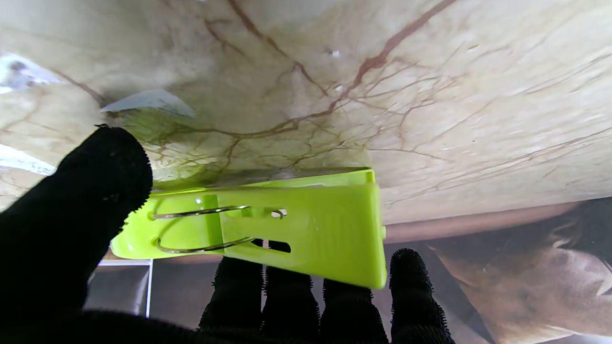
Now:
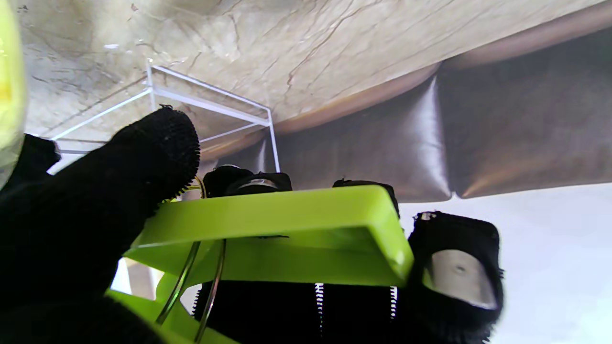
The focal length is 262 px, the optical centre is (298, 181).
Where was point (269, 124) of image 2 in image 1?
[149, 264]
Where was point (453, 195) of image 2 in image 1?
out of view
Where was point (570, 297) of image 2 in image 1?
out of view
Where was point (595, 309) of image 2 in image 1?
out of view
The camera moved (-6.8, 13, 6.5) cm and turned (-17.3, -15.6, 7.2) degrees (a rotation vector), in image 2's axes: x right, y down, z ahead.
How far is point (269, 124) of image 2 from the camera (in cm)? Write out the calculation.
Match in image 1: (149, 264)
Lens distortion: small
Corrected for the turn = (149, 264) rotated by (17.3, 15.6, -7.2) degrees = (243, 189)
Parallax in y = 189 - 124 = 65 px
Pixels from centre = 189 - 181 = 8 px
Depth = (focal length × move down - pixels from centre × move ahead) / parallax = (262 × 13 - 8 × 6.5) / 65 = (3406 - 52) / 65 = 3354 / 65 = 51.6 cm
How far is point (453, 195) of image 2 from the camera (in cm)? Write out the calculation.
Match in image 1: out of view, so can't triangulate
Estimated depth ≈ 39.0 cm
